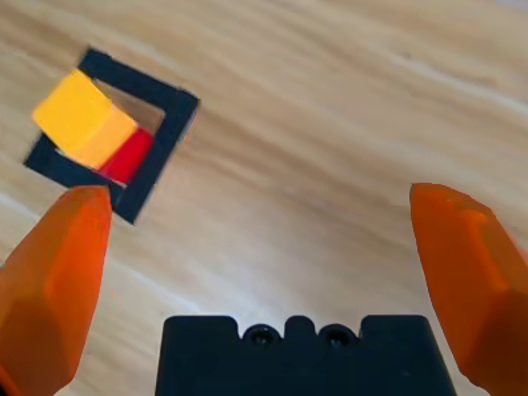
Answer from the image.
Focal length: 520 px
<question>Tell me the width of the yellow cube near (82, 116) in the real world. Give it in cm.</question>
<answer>Just about 5.1 cm.</answer>
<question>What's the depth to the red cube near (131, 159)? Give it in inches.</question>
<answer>Roughly 14.2 in.</answer>
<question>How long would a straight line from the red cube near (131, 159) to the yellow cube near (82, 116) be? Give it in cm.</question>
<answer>The distance is about 6.5 cm.</answer>
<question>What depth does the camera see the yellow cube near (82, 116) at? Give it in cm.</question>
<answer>It's 30.2 cm away.</answer>
